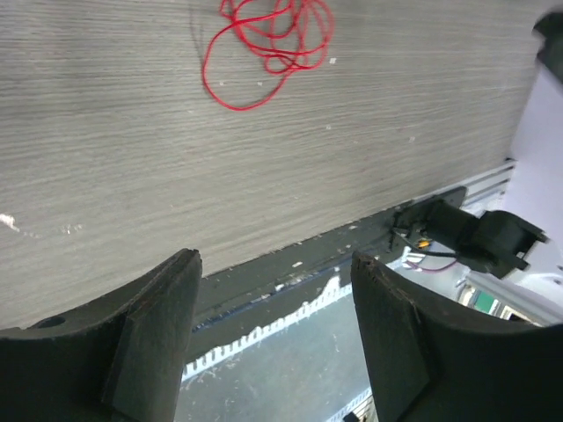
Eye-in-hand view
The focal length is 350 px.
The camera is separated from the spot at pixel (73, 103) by 21 cm.
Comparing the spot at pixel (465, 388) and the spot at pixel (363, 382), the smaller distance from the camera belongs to the spot at pixel (465, 388).
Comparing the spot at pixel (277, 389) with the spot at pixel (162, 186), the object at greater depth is the spot at pixel (277, 389).
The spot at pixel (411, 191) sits 50 cm from the camera.
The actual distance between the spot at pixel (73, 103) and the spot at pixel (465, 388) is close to 24 cm.
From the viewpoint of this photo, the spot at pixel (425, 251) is 57 cm away.
